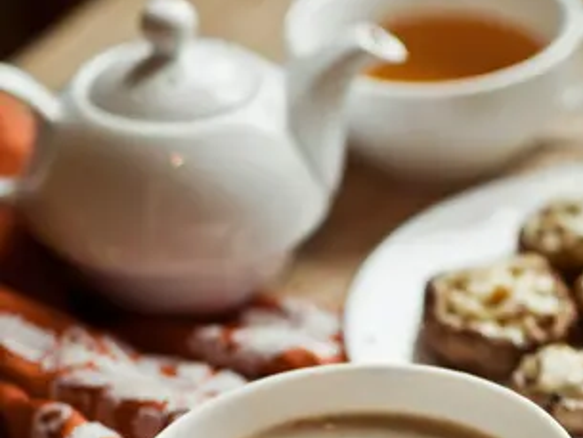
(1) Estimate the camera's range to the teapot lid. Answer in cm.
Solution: 104.1 cm
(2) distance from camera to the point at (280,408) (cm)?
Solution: 93.4 cm
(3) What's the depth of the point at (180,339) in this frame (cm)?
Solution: 105.3 cm
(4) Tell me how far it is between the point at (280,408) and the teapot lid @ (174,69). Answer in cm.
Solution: 17.3 cm
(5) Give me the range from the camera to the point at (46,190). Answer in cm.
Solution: 104.8 cm
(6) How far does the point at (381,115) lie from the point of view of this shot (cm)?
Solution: 111.7 cm
